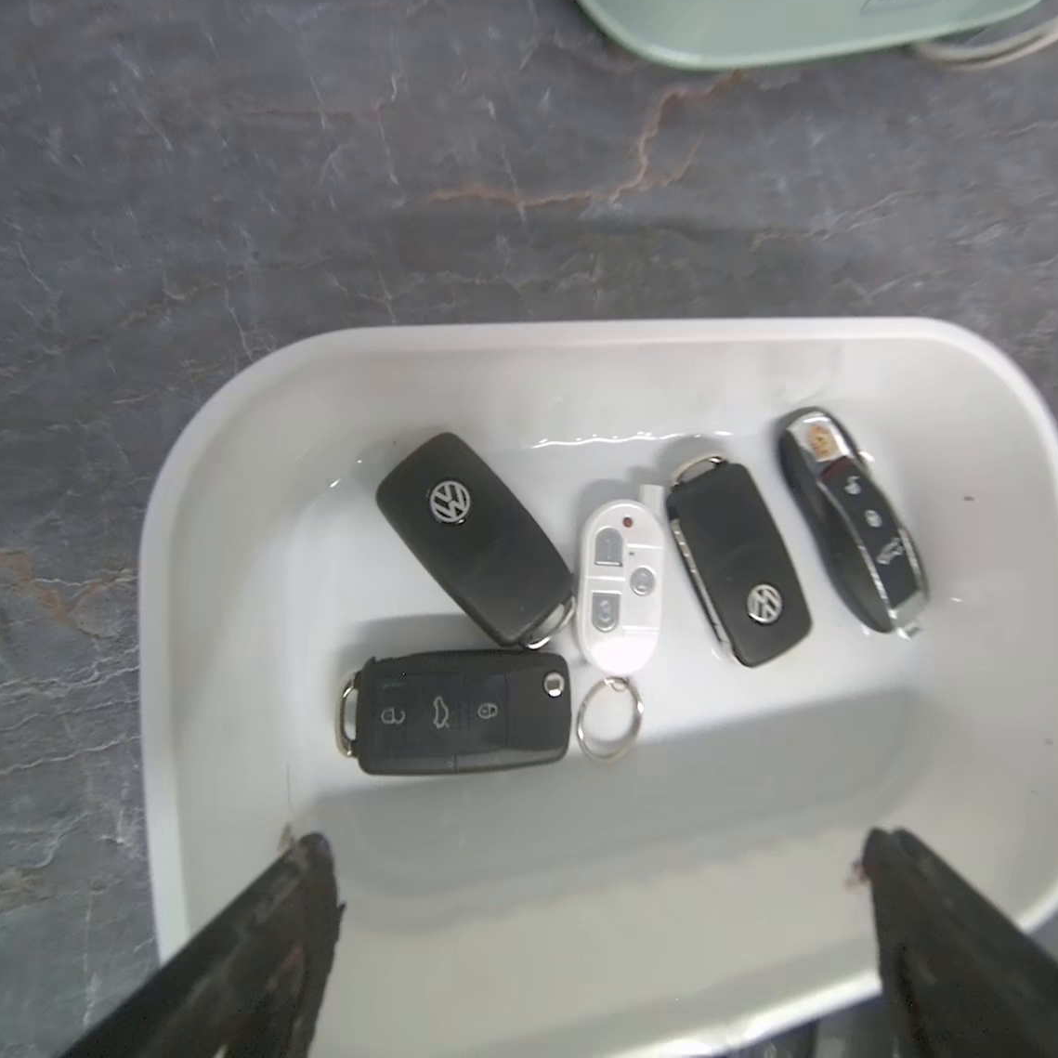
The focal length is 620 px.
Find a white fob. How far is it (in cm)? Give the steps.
Pixel: (622, 580)
Endpoints: (579, 577), (665, 583)
Size in the image = √((665 - 579)² + (583 - 577)²) = 86 px
Actual size ≈ 2.9 cm
Distance = focal length · actual size / size in the image = 620 · 2.9 / 86 = 20.9 cm
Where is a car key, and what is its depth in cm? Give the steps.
Pixel: (450, 506)
Endpoints: (405, 457), (555, 631)
Size in the image = √((555 - 405)² + (631 - 457)²) = 230 px
Actual size ≈ 6.9 cm
Distance = focal length · actual size / size in the image = 620 · 6.9 / 230 = 18.6 cm
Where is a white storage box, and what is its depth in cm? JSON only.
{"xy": [635, 905], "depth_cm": 19.5}
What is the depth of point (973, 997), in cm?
6.9
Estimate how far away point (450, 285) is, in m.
0.214
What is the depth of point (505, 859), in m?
0.200
